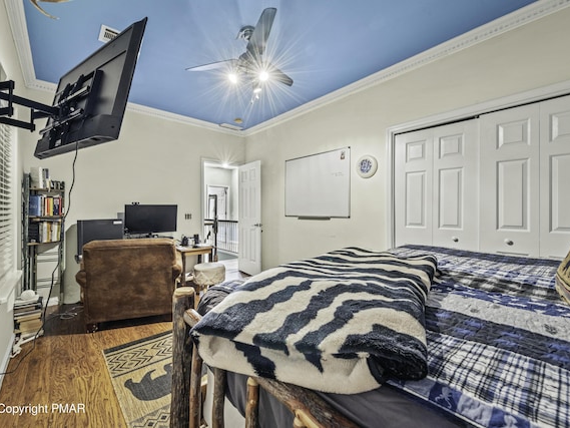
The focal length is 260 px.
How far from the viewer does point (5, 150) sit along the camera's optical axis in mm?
1910

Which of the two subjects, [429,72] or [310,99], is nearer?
[429,72]

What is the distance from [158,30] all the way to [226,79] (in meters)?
0.92

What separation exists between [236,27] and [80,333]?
317 cm

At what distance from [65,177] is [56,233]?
76cm

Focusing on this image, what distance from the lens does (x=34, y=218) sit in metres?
2.89

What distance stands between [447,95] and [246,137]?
11.6 feet

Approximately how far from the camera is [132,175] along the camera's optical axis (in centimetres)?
382

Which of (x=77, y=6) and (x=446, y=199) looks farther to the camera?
(x=446, y=199)

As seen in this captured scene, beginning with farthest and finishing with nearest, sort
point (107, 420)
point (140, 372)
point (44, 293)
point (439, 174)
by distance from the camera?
point (44, 293)
point (439, 174)
point (140, 372)
point (107, 420)

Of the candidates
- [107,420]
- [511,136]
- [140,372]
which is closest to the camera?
[107,420]

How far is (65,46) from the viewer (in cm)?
246

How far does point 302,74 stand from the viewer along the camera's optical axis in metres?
3.01

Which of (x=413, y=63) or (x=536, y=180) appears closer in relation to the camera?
(x=536, y=180)

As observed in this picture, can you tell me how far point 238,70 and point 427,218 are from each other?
2.39 m

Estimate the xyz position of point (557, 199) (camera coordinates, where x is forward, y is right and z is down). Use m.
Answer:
(2.03, 2.08, -0.11)

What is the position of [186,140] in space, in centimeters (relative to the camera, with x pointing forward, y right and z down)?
(438, -169, -126)

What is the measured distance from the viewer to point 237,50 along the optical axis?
2552 millimetres

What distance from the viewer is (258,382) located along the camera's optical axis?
70 centimetres

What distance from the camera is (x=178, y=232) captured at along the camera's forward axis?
14.0ft

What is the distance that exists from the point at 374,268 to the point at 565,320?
560mm

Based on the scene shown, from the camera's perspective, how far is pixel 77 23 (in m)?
2.17

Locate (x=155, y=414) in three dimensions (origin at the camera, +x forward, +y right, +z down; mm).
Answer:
(1497, -764, 1180)
